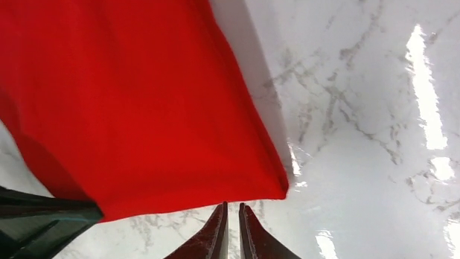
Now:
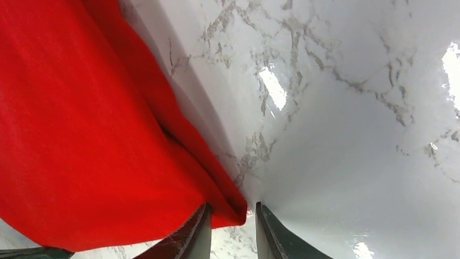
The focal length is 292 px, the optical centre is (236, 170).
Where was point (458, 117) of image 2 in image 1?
[429, 164]
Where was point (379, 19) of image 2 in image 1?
[390, 99]
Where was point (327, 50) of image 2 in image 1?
[353, 110]
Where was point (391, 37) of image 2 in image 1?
[396, 111]
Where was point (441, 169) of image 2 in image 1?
[414, 193]
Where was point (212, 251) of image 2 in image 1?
[235, 236]
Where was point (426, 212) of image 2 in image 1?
[401, 219]
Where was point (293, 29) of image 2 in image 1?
[333, 93]
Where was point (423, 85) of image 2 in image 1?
[411, 142]
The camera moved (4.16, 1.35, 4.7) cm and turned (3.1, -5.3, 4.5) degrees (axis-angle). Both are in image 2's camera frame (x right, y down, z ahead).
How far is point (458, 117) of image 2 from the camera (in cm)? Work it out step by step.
Same point in image 1: (429, 164)
Lens distortion: small
Without the rotation = (429, 164) rotated by (-3.1, 5.3, -4.5) degrees = (470, 163)
Disparity in y = 163 - 117 = 46 px
Pixels from centre = 163 - 170 = -7 px
Depth = (focal length * move down - pixels from centre * move ahead) / disparity = (292 * 1.35 - (-7) * 4.7) / 46 = (394.2 - (-32.9)) / 46 = 427.1 / 46 = 9.3 cm
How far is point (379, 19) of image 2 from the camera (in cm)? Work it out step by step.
Same point in image 1: (390, 99)
Lens distortion: small
Without the rotation = (390, 99) rotated by (-3.1, 5.3, -4.5) degrees = (418, 99)
Disparity in y = 99 - 19 = 80 px
Pixels from centre = 99 - 170 = -71 px
Depth = (focal length * move down - pixels from centre * move ahead) / disparity = (292 * 1.35 - (-71) * 4.7) / 80 = (394.2 - (-333.7)) / 80 = 727.9 / 80 = 9.1 cm
